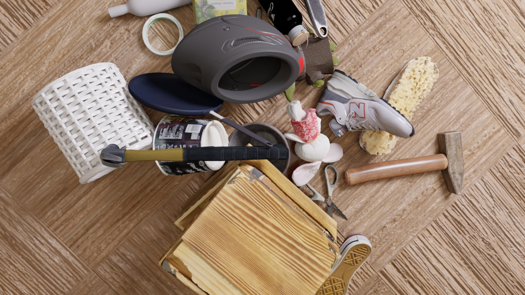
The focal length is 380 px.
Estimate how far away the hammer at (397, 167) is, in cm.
93.8
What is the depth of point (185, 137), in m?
0.74
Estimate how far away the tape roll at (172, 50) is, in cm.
87.0
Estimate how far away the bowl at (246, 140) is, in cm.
84.8
